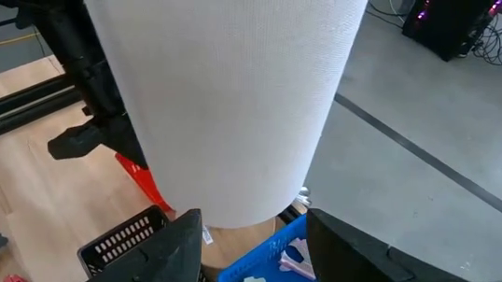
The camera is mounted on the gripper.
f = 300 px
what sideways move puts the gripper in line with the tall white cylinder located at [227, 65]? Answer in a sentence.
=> Measured sideways from the fingers, the position of the tall white cylinder located at [227, 65] is 1.2 cm left.
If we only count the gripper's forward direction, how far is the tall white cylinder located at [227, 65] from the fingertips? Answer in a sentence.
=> Only counting the approach direction, the tall white cylinder located at [227, 65] is forward of the fingertip plane by 4.8 cm.
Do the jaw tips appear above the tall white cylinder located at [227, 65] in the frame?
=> No.
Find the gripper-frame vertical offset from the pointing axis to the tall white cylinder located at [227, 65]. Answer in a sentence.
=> The up/down move of the end effector in its own frame that lines it up with the tall white cylinder located at [227, 65] is 5.1 cm up.
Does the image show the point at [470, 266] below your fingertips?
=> Yes.
